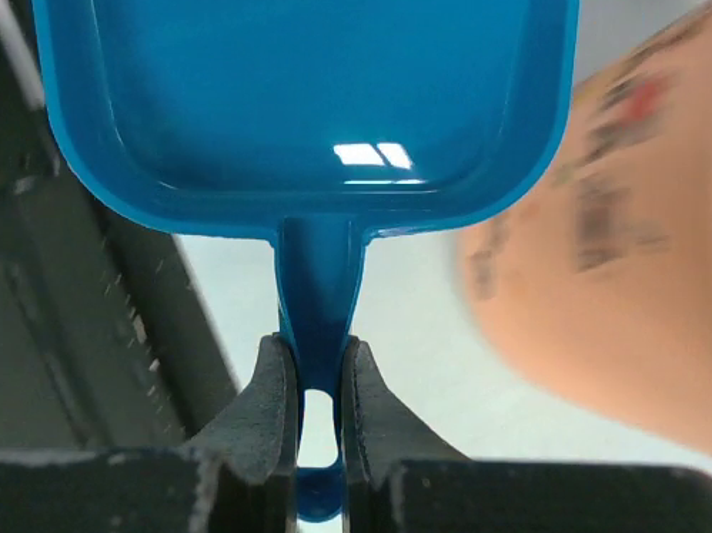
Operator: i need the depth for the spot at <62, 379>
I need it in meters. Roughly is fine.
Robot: 0.33 meters from the camera.
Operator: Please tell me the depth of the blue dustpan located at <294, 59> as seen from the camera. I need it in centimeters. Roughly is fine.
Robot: Estimated at 13 centimeters.
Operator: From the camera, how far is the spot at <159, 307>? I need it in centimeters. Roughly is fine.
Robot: Maybe 35 centimeters.
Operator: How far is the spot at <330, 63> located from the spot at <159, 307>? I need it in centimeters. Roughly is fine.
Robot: Somewhere around 26 centimeters.
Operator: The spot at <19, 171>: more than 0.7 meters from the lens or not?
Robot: Nope.
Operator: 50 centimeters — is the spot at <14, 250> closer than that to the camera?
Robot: Yep.
